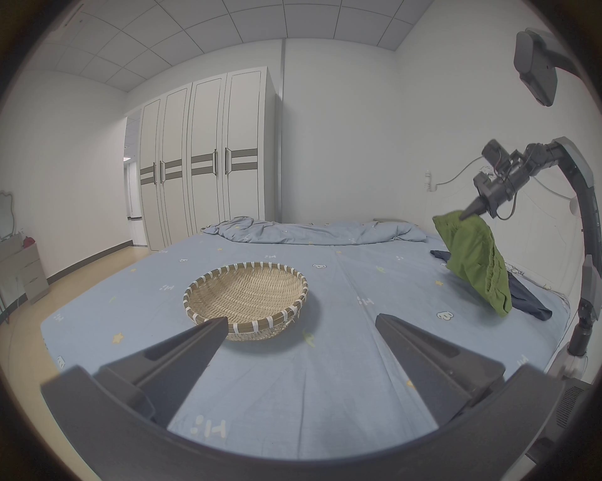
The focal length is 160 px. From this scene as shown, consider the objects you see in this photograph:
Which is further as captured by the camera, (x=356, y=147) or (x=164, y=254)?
(x=356, y=147)

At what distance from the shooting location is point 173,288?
42.9cm

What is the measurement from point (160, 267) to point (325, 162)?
1787mm

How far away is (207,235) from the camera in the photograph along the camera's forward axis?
106.5 cm

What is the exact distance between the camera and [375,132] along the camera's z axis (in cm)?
160.8

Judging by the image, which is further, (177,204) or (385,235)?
(177,204)

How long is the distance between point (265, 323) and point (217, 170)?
149.1cm

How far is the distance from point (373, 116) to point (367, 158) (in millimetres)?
556

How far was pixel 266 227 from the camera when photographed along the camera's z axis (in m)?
1.07

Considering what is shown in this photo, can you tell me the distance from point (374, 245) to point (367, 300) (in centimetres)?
55.1

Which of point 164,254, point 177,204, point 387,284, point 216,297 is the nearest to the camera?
point 216,297

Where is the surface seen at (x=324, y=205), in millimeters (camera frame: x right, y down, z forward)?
(273, -413, 1881)

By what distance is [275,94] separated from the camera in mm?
1469

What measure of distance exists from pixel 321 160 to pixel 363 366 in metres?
1.89

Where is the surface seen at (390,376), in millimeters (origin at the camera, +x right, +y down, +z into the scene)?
(150, 229, 199)

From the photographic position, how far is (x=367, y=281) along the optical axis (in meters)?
0.51

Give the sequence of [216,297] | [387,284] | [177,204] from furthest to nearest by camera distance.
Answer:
[177,204] > [387,284] > [216,297]

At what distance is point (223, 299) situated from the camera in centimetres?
38.9

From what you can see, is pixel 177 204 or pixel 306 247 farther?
pixel 177 204

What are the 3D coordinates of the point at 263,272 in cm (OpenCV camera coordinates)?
(-11.1, 9.6, 47.7)

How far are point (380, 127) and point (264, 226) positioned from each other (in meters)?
1.81

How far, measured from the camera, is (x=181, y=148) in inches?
48.58

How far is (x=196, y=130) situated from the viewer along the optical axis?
1185 millimetres
